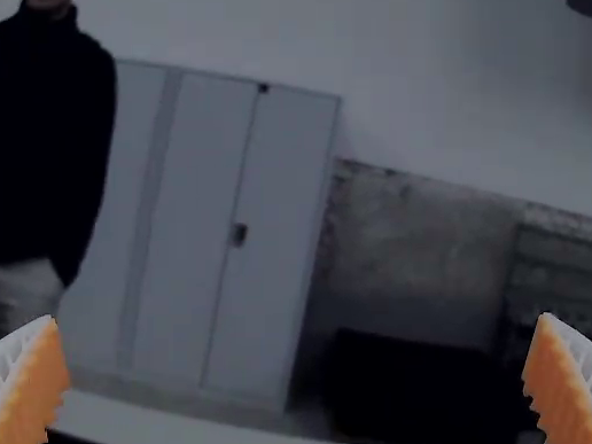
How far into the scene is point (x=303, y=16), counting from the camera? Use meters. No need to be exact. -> About 3.77 meters
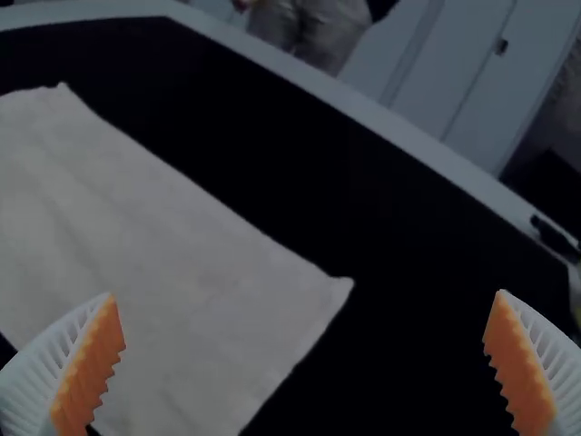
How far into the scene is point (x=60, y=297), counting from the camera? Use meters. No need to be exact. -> About 0.31 meters
